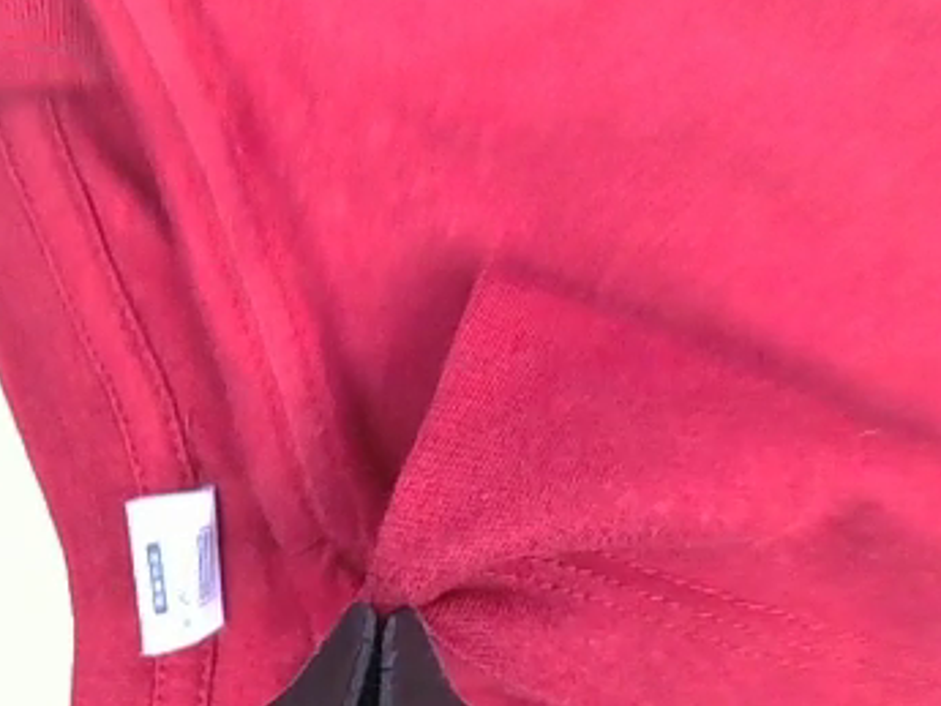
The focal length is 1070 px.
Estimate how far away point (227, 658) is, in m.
0.198
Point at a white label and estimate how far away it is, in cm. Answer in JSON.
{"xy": [175, 568], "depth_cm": 18.3}
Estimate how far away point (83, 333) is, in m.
0.181
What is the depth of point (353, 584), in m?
0.190
